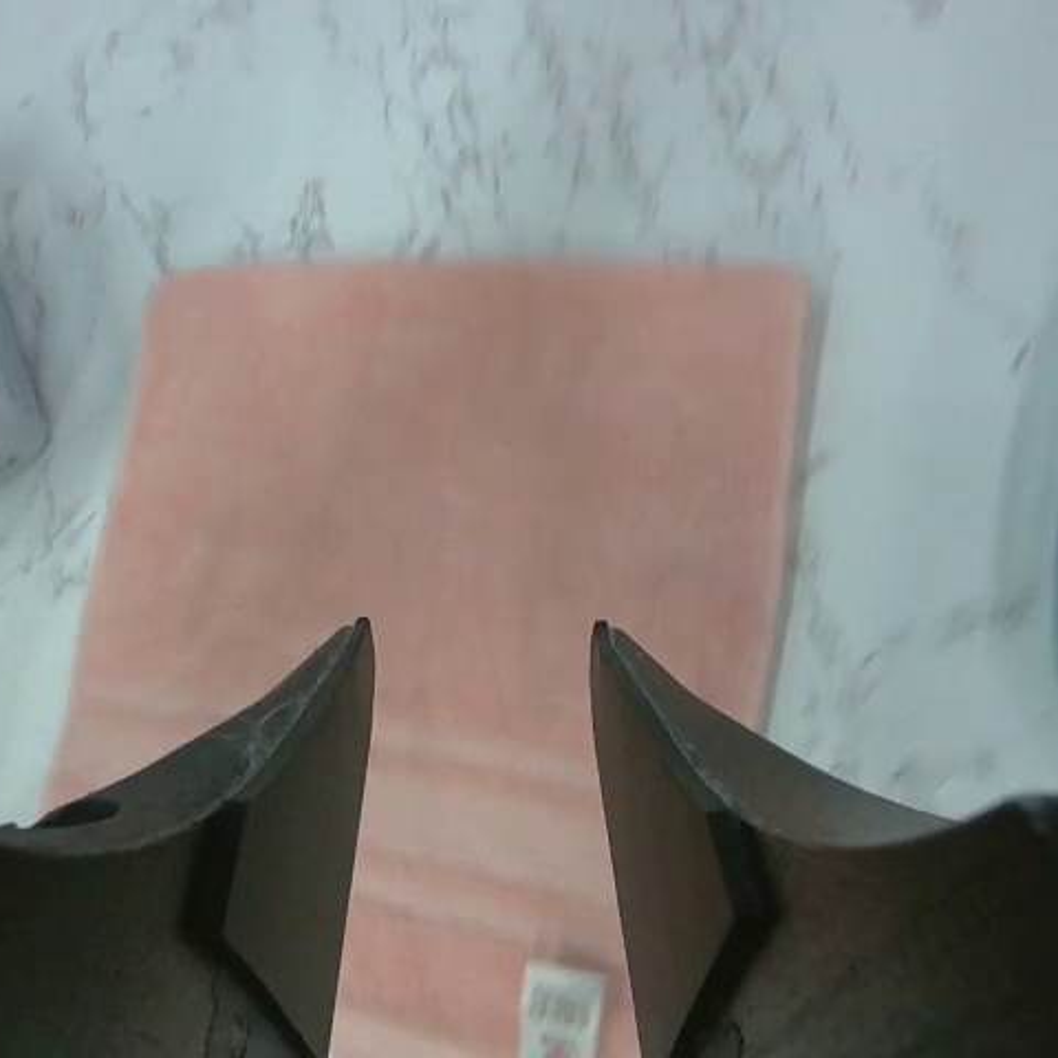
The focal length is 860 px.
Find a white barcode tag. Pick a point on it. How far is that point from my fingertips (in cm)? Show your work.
Where the fingertips would meet: at (478, 651), depth ≈ 14.9 cm
White barcode tag: at (560, 1012), depth ≈ 34.6 cm
Ahead = object depth - fingertip depth = 34.6 - 14.9 = 19.7 cm
Right of the fingertips ≈ 3.1 cm
Down from the fingertips ≈ 17.4 cm
Straight-line distance = √(ahead² + right² + down²) = √(19.7² + 3.1² + 17.4²) = 26.5 cm
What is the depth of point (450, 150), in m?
0.46
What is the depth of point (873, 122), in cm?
38.3
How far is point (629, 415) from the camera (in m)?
0.39
